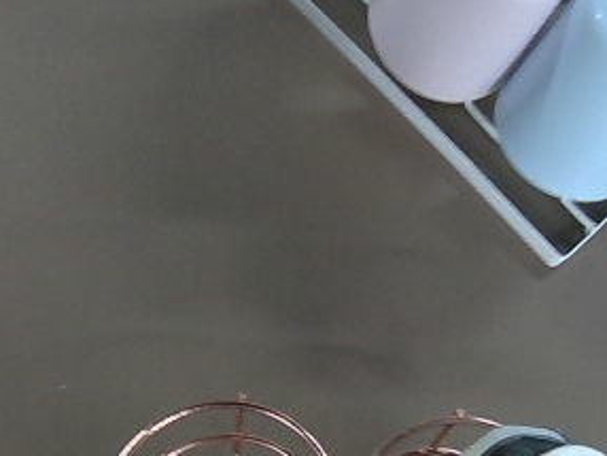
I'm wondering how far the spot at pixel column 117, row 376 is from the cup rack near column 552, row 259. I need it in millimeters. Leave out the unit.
236
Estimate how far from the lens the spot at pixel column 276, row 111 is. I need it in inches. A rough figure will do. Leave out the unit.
21
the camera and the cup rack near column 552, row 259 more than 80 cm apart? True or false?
False.
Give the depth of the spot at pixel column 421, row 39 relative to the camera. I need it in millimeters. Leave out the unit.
447
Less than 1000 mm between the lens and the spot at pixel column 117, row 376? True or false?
True.
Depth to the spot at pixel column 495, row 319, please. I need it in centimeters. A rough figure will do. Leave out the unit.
52
